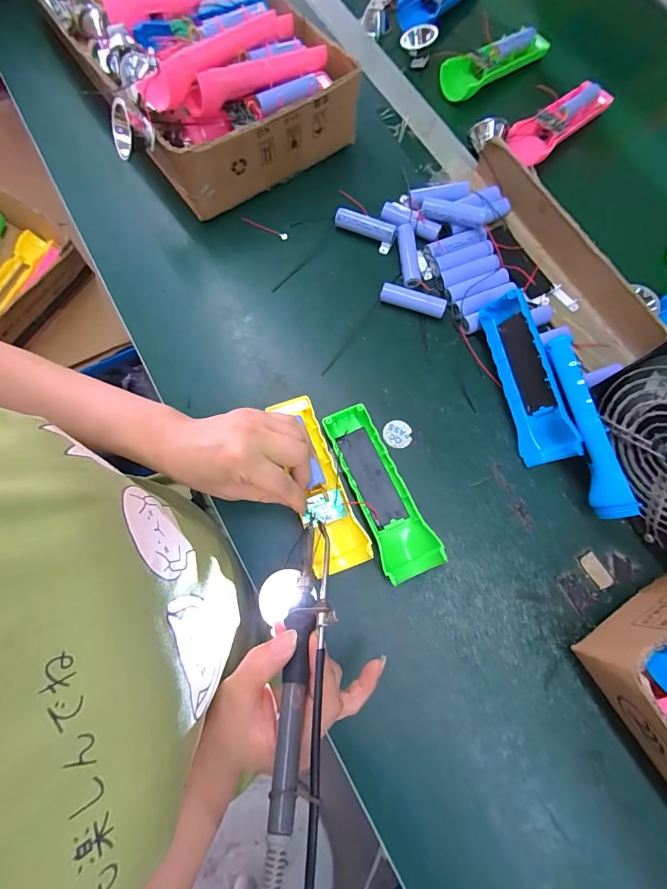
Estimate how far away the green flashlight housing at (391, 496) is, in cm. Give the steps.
Opposite edges: (341, 409), (419, 575)
Physical span ~ 16.2 cm
Apparent span = sqrt((419 - 341)**2 + (575 - 409)**2) = 183 px
Focal length ~ 390 px
Distance = focal length * physical span / apparent span = 390 * 16.2 / 183 = 34.5 cm
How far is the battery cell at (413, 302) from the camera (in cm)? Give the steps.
Opposite edges: (380, 290), (445, 310)
Physical span ~ 6.8 cm
Apparent span = sqrt((445 - 380)**2 + (310 - 290)**2) = 68 px
Distance = focal length * physical span / apparent span = 390 * 6.8 / 68 = 39.0 cm
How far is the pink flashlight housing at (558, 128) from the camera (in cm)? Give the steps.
Opposite edges: (513, 155), (599, 85)
Physical span ~ 12.8 cm
Apparent span = sqrt((599 - 513)**2 + (155 - 85)**2) = 111 px
Distance = focal length * physical span / apparent span = 390 * 12.8 / 111 = 45.0 cm
